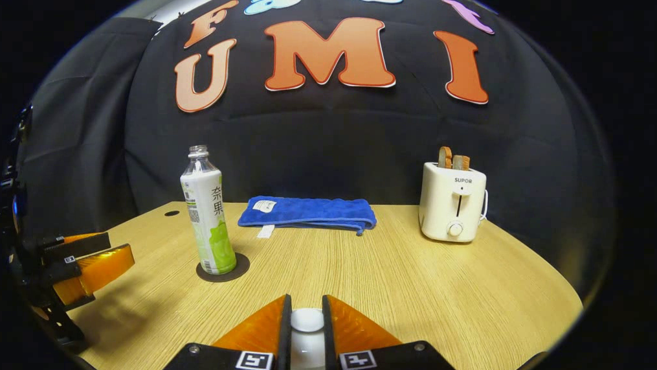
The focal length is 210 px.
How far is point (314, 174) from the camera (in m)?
0.63
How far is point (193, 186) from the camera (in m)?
0.24
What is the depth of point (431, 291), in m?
0.22
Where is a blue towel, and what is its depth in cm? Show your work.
Position in the image: (272, 210)
Endpoints: (242, 214), (375, 217)
Size in pixels = sqrt((375 - 242)^2 + (217 - 214)^2) = 133 px
Physical size: about 34.3 cm
Depth = focal length * physical size / size in pixels = 210 * 34.3 / 133 = 54.2 cm
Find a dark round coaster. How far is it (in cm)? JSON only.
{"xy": [243, 262], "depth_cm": 32.4}
